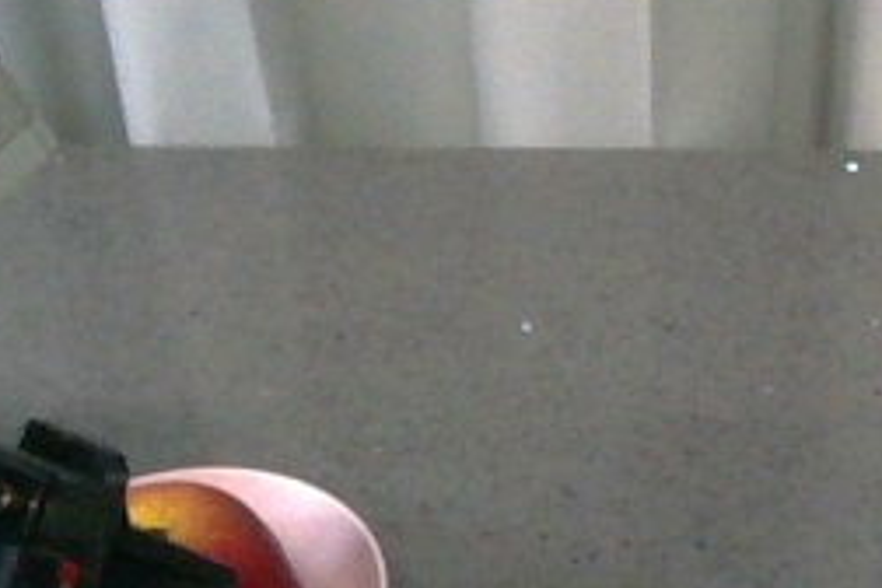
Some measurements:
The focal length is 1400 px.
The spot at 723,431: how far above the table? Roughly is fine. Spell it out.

Zero centimetres.

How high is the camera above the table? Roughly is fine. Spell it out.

Thirty centimetres.

